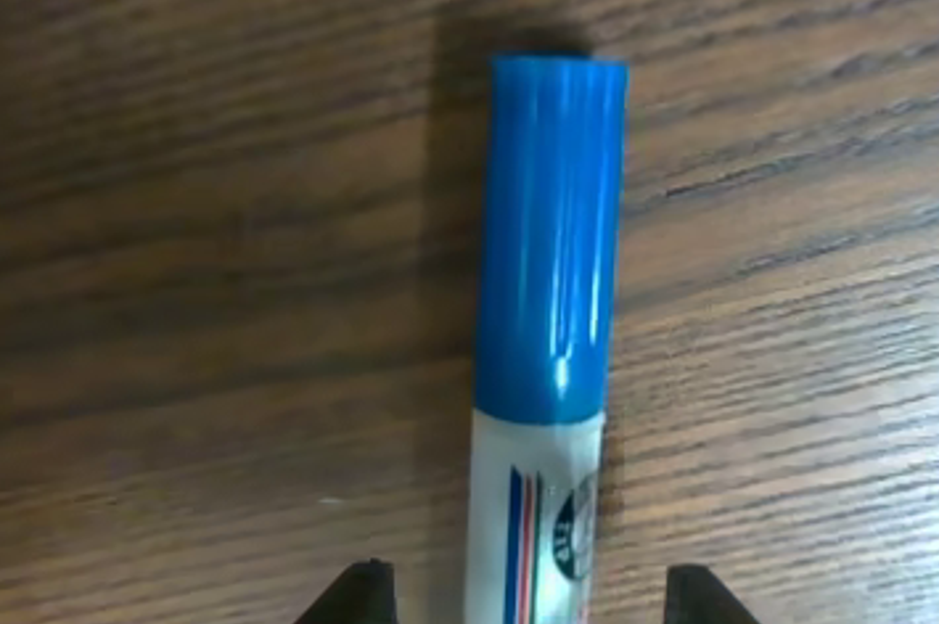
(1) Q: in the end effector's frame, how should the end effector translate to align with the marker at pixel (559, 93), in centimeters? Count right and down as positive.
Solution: [0, -5]
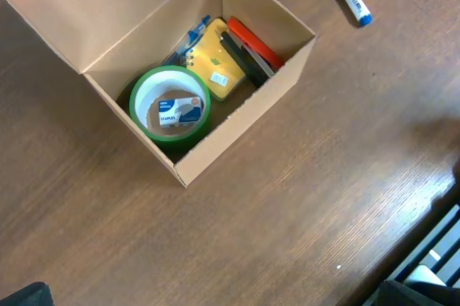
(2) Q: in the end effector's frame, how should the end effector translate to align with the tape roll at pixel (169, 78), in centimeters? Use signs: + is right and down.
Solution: [-6, -1]
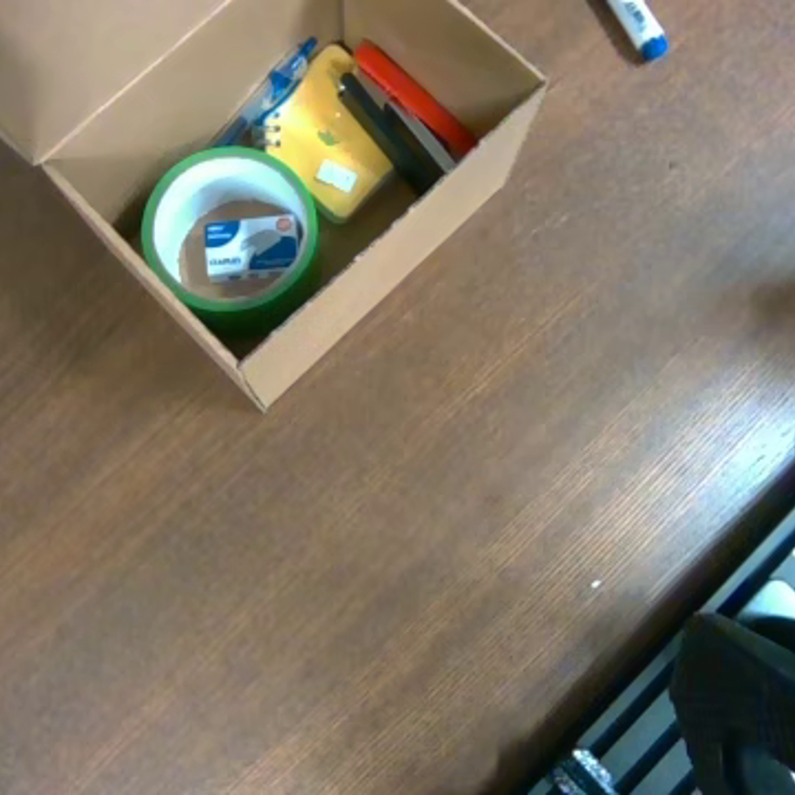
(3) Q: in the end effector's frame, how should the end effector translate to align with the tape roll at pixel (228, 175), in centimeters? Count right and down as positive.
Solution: [-6, -1]
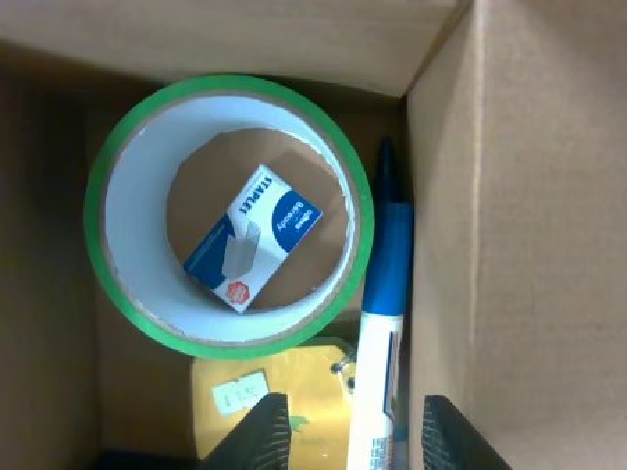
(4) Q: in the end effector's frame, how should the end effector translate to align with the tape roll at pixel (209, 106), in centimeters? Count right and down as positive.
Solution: [-5, -5]
